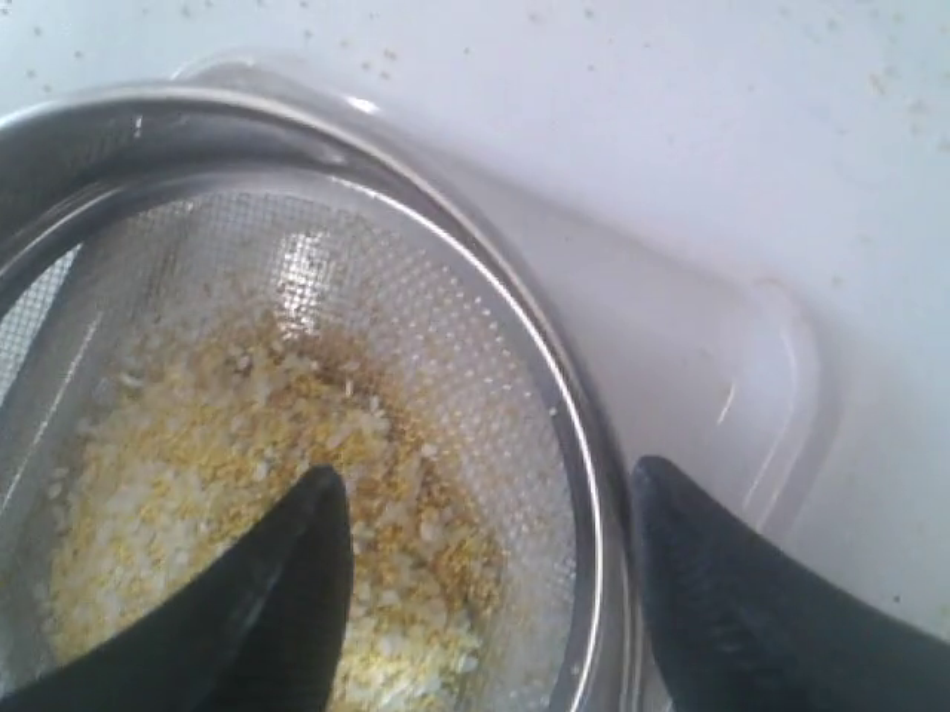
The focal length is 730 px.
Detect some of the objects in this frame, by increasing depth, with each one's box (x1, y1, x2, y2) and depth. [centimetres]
1. clear plastic container: [175, 52, 822, 535], 16.9 cm
2. yellow grain: [49, 312, 500, 712], 18.8 cm

